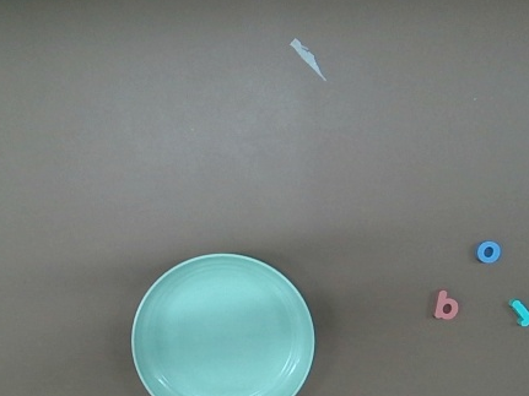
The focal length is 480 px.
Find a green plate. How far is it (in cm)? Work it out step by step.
Pixel: (223, 332)
Edges: (133, 341), (313, 341)
Size in pixels = 313 - 133 = 180 px
True size ~ 19.6 cm
Distance from the camera = focal length * true size / size in pixels = 480 * 19.6 / 180 = 52.3 cm
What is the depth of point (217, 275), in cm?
52.3
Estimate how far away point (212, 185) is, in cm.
51.8
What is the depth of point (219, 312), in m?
0.531
